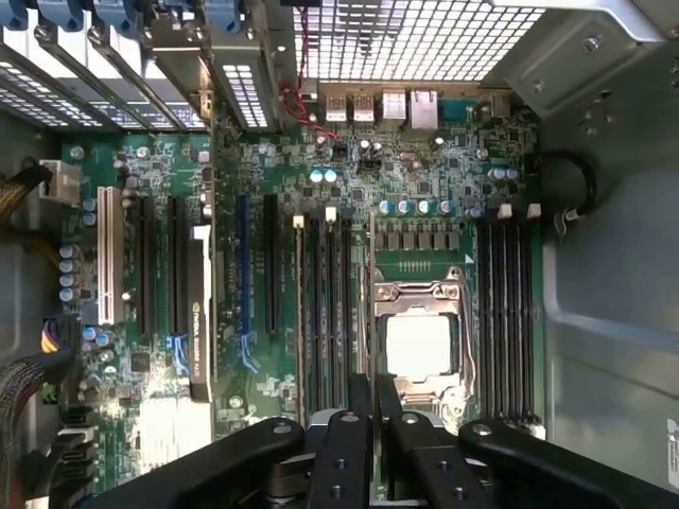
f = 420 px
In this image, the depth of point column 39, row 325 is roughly 0.254 meters.
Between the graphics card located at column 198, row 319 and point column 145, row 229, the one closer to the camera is the graphics card located at column 198, row 319.
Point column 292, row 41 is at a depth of 0.199 meters.
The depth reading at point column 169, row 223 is 0.266 meters.
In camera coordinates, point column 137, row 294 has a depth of 0.261 meters.
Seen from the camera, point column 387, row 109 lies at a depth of 0.257 meters.
